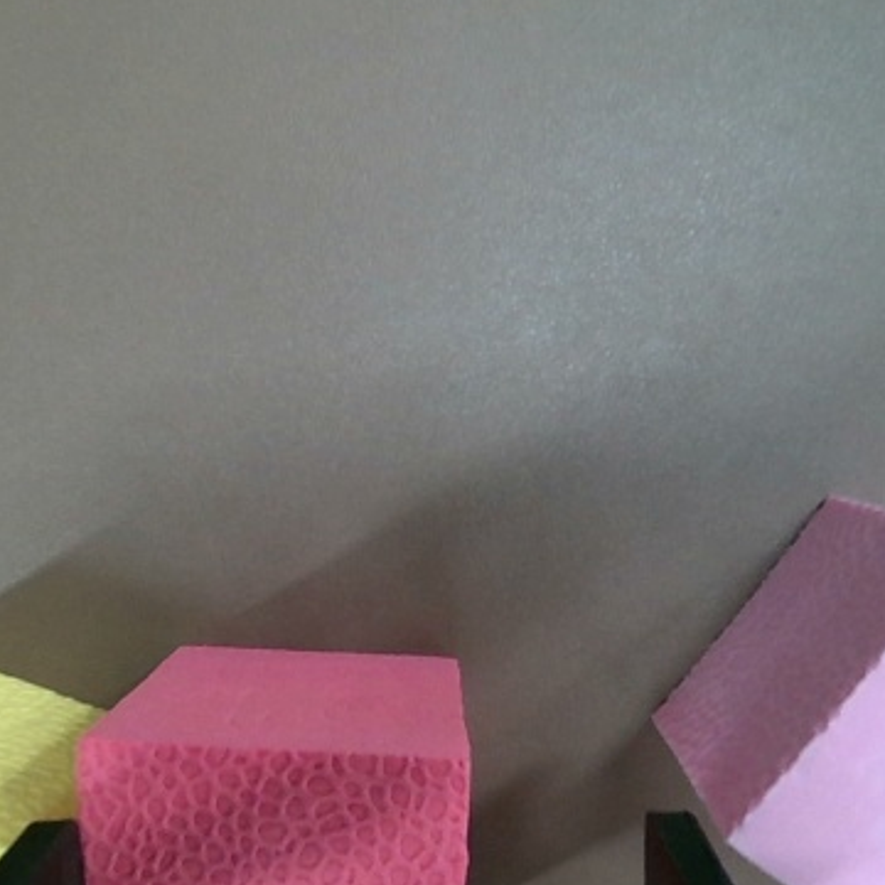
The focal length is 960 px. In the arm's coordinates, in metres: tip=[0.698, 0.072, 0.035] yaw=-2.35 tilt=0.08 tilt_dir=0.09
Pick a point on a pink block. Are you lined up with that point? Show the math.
Pink block: at (271, 795)
Spot straight below the gripper: (366, 832)
Gap right in the picture ~ -0.011 m
Gap up in the picture ~ 0.016 m
Picture right, in the arm's axes = (cos(yaw), sin(yaw)) = (cos(-2.35), sin(-2.35)) = (-0.703, -0.711)
Picture up, in the arm's axes = (-sin(yaw), cos(yaw)) = (0.711, -0.703)
Move = gap right * picture right + gap up * picture up = -0.011 * (-0.703, -0.711) + 0.016 * (0.711, -0.703) = (0.019, -0.003) m
New position = tip + move = (0.698, 0.072) + (0.019, -0.003) = (0.717, 0.069) m
Distance to move = sqrt(0.019**2 + (-0.003)**2) = 0.019 m
Lined up (within 0.02 m)? 0.019 < 0.02, so yes
